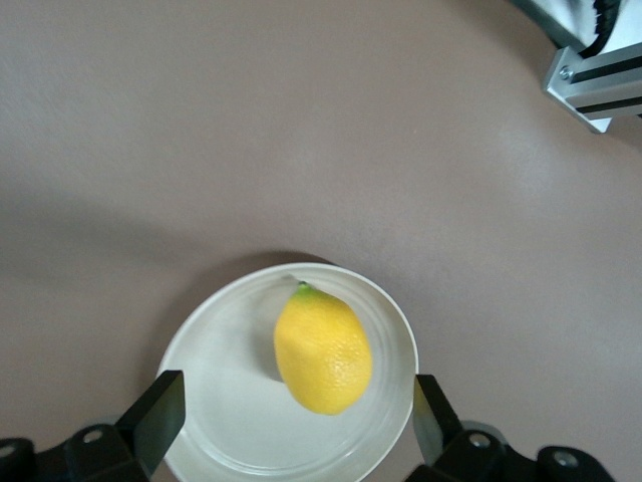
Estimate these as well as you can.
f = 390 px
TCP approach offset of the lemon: 78 millimeters
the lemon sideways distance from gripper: 9 millimeters to the right
